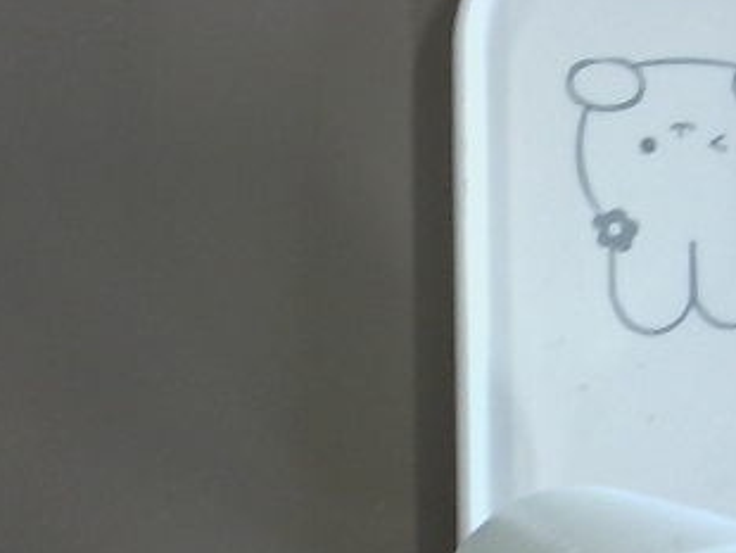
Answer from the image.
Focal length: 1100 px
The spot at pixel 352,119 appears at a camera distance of 0.246 m.
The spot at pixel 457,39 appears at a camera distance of 0.241 m.
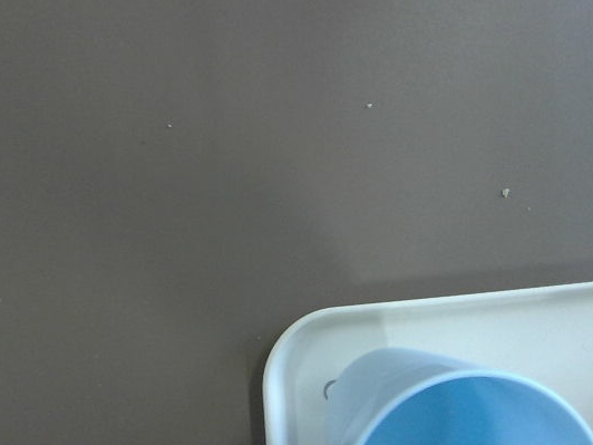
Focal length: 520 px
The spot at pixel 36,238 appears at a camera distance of 0.238 m.
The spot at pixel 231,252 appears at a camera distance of 0.248 m.
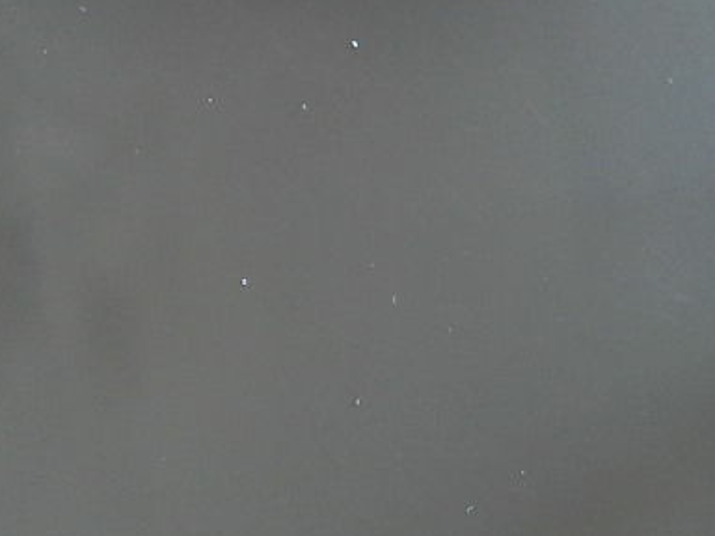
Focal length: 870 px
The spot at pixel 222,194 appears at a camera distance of 0.354 m.
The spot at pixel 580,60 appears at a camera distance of 0.368 m.
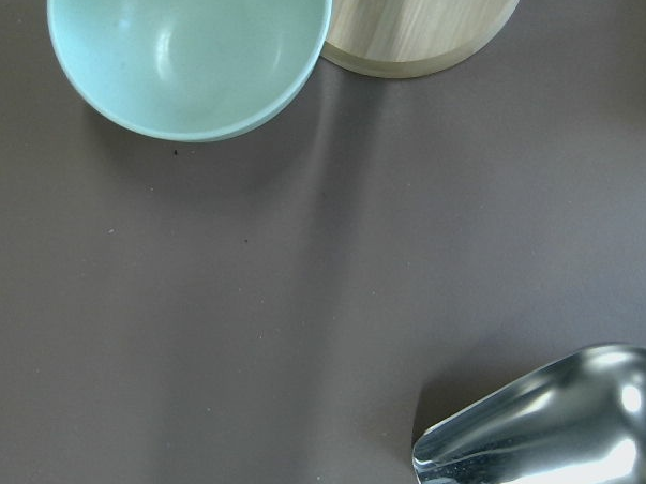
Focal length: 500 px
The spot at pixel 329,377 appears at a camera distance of 0.278 m.
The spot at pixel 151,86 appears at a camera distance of 0.274 m.
